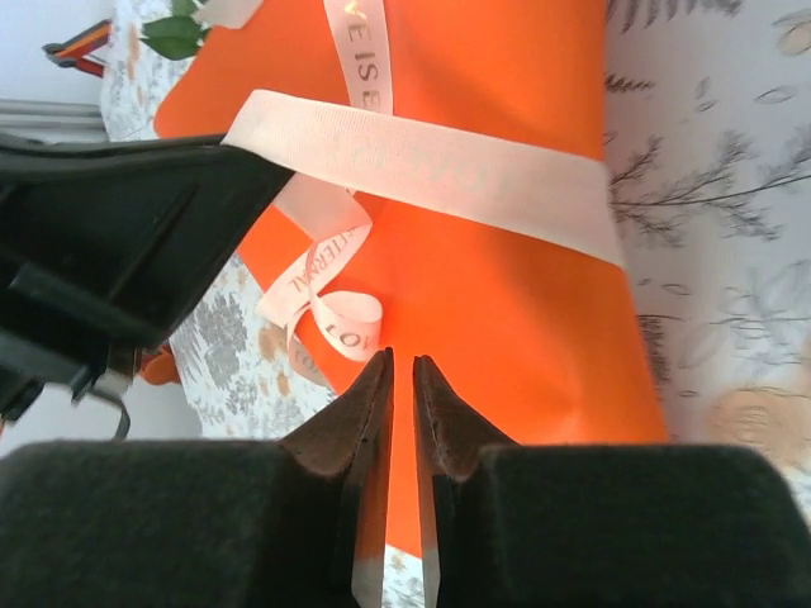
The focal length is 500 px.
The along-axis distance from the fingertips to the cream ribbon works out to 2 inches.
